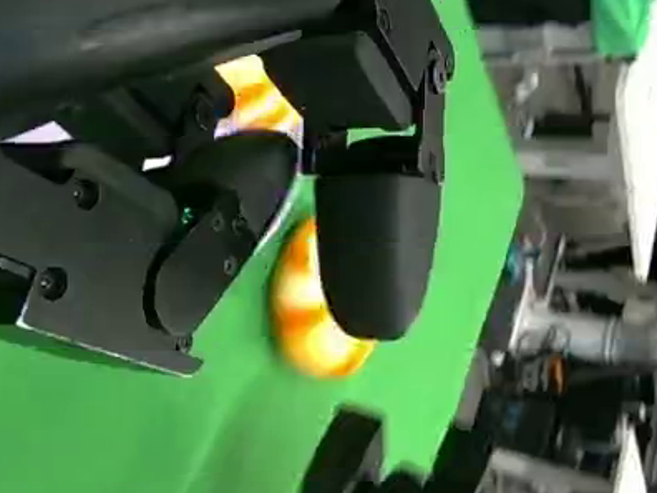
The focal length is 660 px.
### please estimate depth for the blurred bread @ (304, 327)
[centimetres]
40.5

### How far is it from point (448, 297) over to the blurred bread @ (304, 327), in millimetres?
273

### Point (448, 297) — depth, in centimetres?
64.4

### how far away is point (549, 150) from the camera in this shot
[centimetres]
143.4

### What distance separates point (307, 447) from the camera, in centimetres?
46.4

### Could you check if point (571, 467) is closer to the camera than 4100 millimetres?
Yes.

